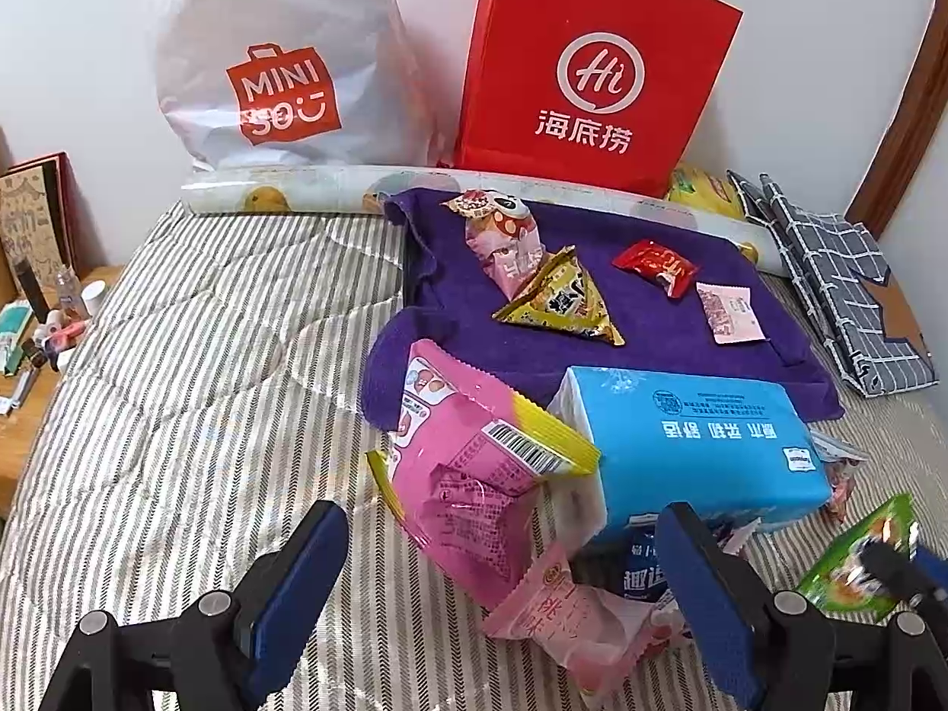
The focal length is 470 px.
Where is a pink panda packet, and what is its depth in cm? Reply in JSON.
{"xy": [461, 467], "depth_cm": 18.4}
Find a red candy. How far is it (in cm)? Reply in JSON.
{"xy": [660, 264], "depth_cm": 38.2}
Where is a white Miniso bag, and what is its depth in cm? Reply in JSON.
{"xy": [283, 58], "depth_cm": 27.5}
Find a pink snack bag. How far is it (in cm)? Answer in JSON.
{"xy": [596, 632], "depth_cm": 16.9}
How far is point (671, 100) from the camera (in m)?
0.38
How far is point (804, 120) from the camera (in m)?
0.50
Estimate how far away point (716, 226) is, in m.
0.45
